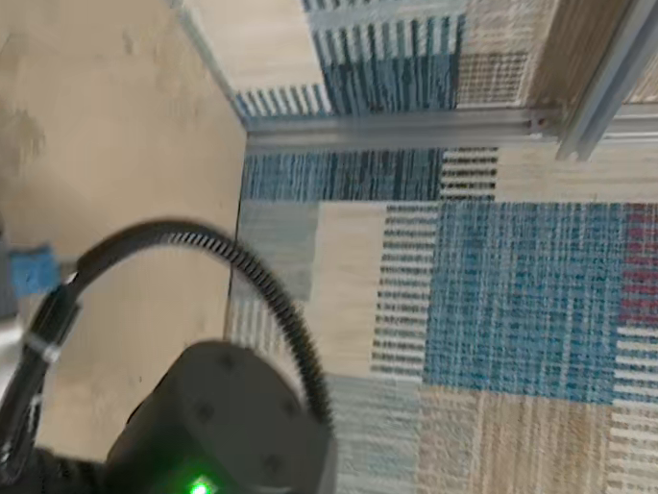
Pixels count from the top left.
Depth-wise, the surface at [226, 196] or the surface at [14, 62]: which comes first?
the surface at [14, 62]
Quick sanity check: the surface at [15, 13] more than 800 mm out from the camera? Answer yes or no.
no
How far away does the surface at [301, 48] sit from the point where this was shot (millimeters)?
735 mm
